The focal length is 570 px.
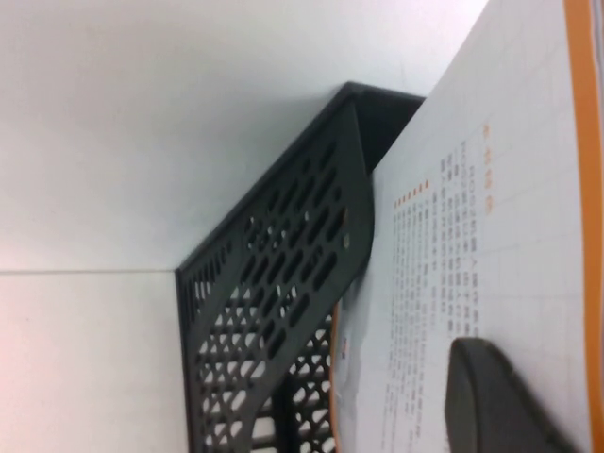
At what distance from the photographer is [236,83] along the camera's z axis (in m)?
0.283

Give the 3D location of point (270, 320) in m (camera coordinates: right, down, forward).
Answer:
(-0.017, 0.052, 0.342)

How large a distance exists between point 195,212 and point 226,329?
88mm

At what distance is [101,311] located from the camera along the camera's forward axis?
1.564 ft

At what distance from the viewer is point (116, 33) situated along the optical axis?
0.237 metres

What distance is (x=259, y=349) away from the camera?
357 millimetres

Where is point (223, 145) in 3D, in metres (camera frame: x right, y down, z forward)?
(-0.044, -0.052, 0.337)

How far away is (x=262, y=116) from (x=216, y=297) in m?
0.160

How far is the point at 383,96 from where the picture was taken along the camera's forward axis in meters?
0.285

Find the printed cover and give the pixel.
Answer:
(491,237)

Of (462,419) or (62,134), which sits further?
(62,134)

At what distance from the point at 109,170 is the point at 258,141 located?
3.51 inches

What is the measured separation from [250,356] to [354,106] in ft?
0.585

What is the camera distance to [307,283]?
11.87 inches

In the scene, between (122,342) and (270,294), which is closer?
(270,294)

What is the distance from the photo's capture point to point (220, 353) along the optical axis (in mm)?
414

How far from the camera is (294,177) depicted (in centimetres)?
32.7

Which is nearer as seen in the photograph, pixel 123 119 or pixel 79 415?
pixel 123 119
